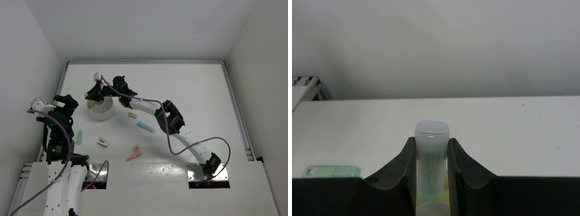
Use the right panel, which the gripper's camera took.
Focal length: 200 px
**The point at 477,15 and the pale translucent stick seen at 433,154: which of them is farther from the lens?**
The point at 477,15, by depth.

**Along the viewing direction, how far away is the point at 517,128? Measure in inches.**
It's about 14.3 in away.

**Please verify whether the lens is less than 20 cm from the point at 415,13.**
no

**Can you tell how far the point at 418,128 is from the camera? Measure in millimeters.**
Roughly 135 mm.

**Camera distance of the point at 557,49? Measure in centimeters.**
Its depth is about 46.2 cm.

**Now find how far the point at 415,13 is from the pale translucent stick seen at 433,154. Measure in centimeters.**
35.5 cm or so.

